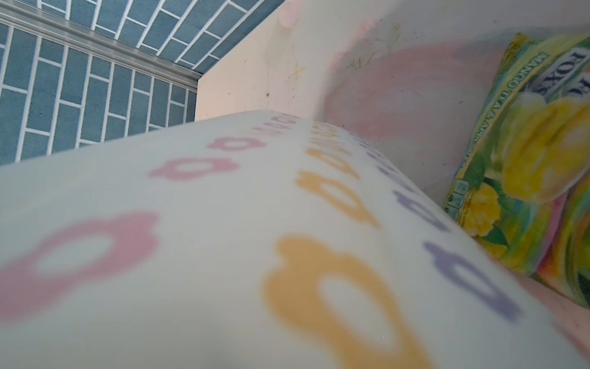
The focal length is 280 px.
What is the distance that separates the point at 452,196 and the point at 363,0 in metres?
0.220

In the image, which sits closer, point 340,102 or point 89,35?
point 340,102

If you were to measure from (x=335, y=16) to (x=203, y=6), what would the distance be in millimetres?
254

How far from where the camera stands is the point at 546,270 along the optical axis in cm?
15.7

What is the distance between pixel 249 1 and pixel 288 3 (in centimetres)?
8.4

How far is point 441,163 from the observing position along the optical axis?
23.3 centimetres

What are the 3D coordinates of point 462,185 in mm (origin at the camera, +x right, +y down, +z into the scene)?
(104, 1, 194)

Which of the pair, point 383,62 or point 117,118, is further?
point 117,118

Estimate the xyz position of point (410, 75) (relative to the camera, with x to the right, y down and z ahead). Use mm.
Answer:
(98, -88, 261)

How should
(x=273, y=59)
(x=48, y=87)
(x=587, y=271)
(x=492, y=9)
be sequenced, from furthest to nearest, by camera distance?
(x=48, y=87), (x=273, y=59), (x=492, y=9), (x=587, y=271)

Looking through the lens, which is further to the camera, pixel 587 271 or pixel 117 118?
pixel 117 118

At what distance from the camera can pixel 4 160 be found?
423mm

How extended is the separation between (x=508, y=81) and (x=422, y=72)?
76mm

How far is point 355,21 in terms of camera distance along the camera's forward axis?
0.313m

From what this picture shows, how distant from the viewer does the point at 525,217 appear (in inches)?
6.40

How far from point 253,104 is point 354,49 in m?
0.185

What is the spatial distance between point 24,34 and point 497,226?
72.0 cm

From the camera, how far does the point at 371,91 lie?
0.287 metres

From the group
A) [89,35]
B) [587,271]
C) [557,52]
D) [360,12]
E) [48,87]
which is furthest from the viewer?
[89,35]

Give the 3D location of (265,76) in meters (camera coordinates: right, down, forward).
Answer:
(-0.046, -0.151, 0.426)

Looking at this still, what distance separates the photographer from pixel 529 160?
16.4 cm

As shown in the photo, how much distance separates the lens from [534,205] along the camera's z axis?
160mm

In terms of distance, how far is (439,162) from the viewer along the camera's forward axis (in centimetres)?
23.5
